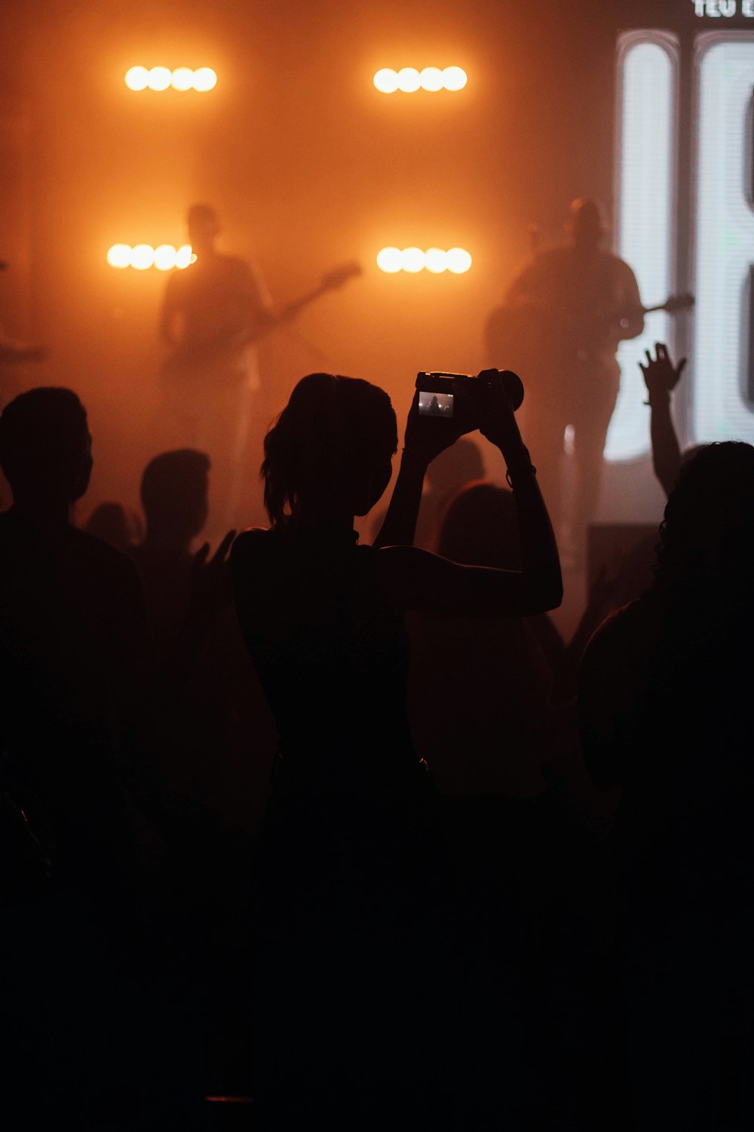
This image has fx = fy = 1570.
The photo places the person holding camera located at [361, 752] at a depth of 9.7 feet.
